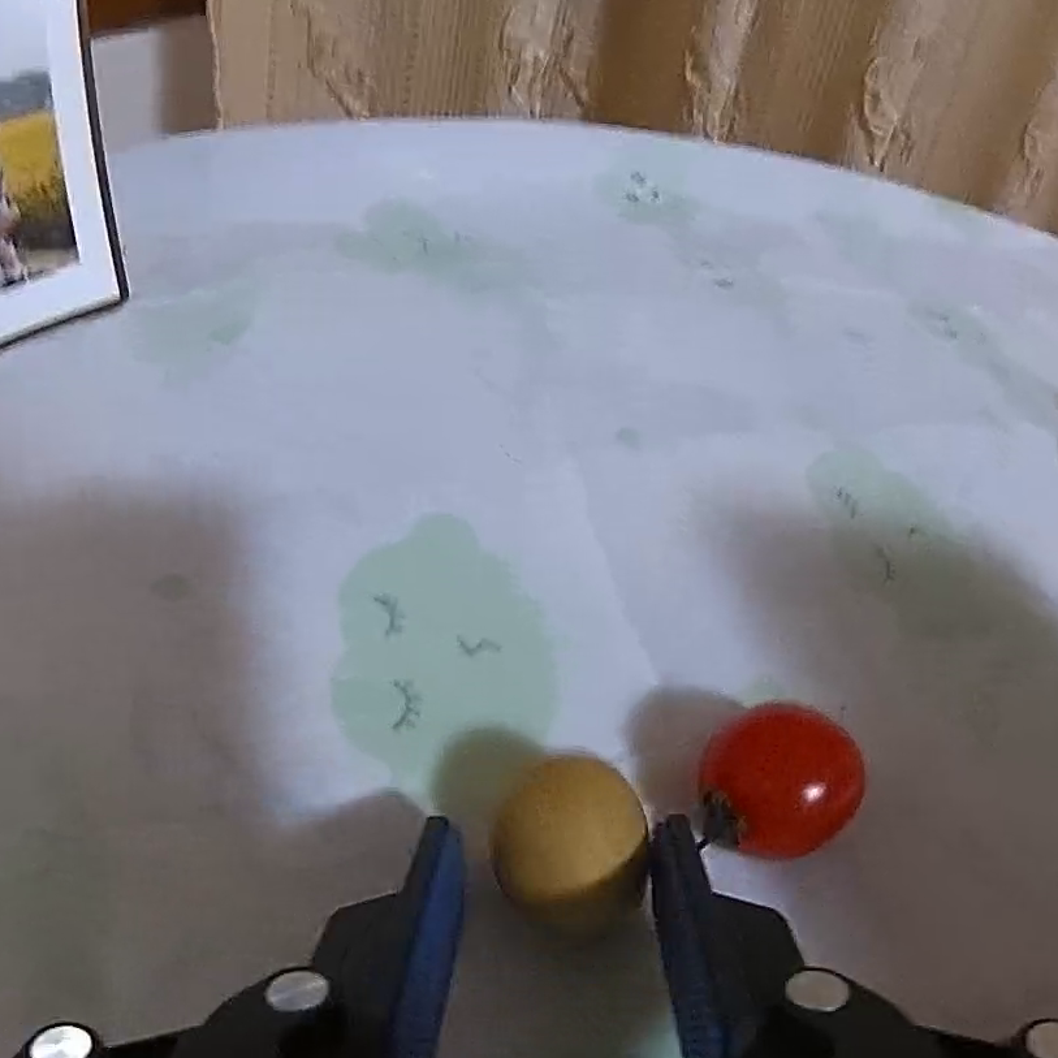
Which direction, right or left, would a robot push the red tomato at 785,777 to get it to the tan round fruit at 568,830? Left.
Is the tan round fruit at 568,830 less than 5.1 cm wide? Yes.
